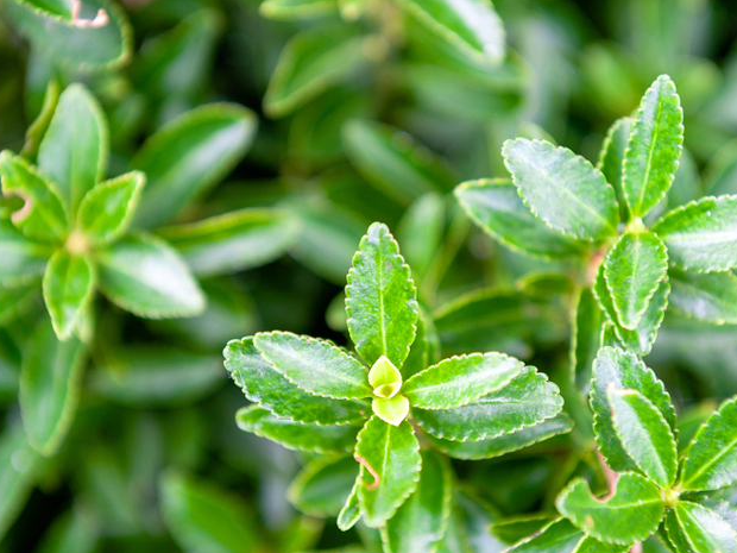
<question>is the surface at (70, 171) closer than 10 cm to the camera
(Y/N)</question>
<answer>N</answer>
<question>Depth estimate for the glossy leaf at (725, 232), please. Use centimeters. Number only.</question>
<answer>18.9</answer>
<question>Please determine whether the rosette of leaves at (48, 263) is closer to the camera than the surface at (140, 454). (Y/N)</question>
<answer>Y</answer>
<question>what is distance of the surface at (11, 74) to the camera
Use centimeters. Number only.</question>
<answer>26.8</answer>
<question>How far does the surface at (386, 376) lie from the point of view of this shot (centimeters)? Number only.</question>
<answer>18.7</answer>
